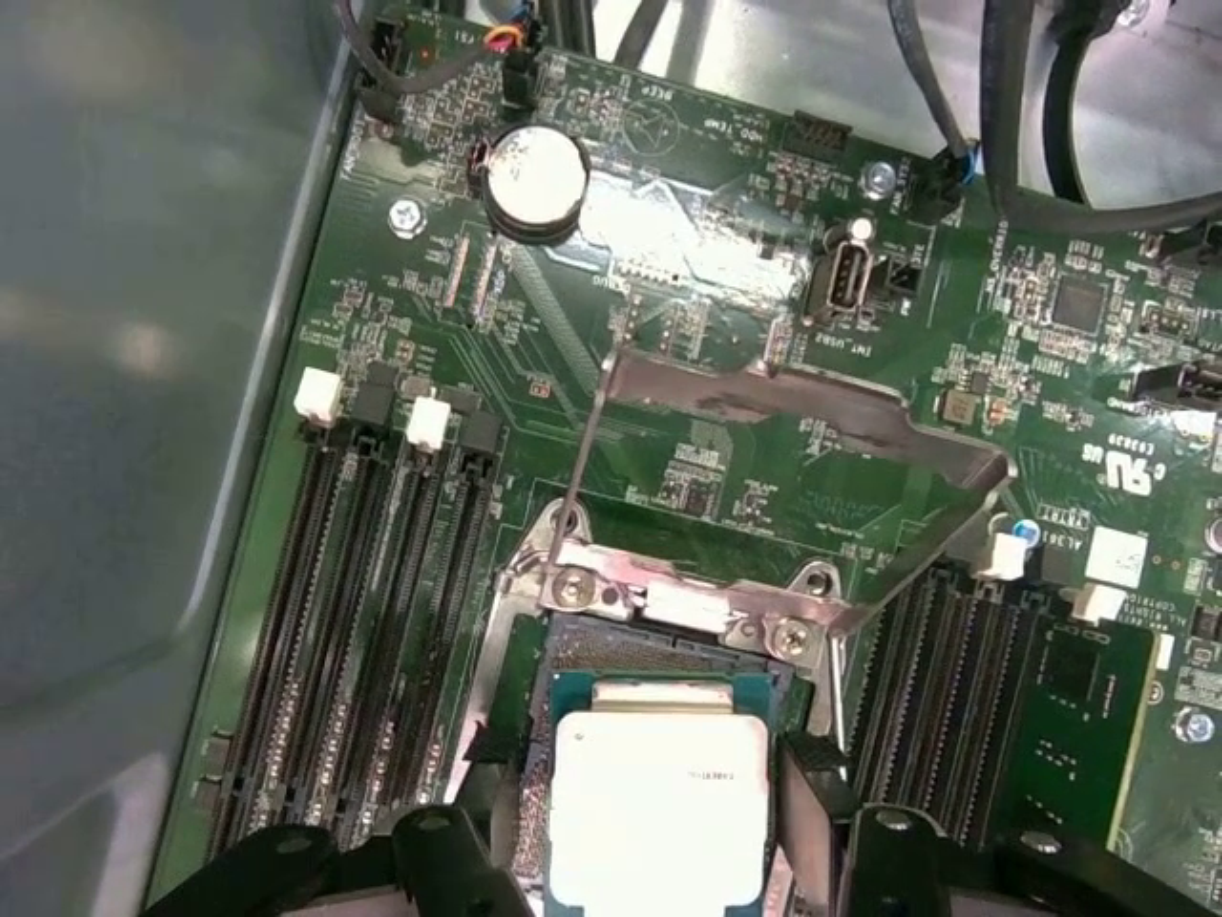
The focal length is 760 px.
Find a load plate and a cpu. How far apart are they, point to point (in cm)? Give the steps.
Load plate: pixel (823, 411), depth: about 16.4 cm
Cpu: pixel (659, 810), depth: about 14.5 cm
Offset across the image: about 8.6 cm
Depth offset = 16.4 - 14.5 = 1.9 cm
Distance = sqrt(offset across the image^2 + depth offset^2) = sqrt(8.6^2 + 1.9^2) = 8.8 cm
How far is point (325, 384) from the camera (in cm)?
13.7
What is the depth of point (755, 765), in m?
0.15
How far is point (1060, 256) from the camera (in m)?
0.17
